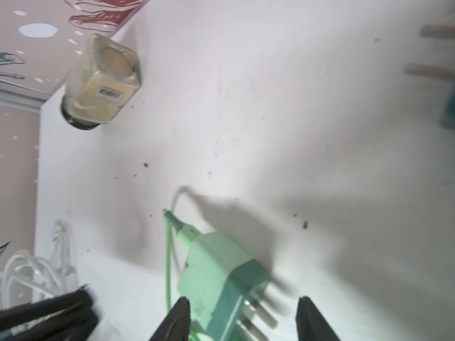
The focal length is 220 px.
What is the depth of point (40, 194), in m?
0.486
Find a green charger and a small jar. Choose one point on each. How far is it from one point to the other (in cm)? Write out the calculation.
Green charger: at (224, 280), depth ≈ 11.5 cm
Small jar: at (102, 83), depth ≈ 20.9 cm
Offset in the image plane ≈ 18.1 cm
Depth offset = 20.9 - 11.5 = 9.4 cm
Total distance = √(offset in the image plane² + depth offset²) = √(18.1² + 9.4²) = 20.4 cm
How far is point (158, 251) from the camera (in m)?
0.200
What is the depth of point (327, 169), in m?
0.112
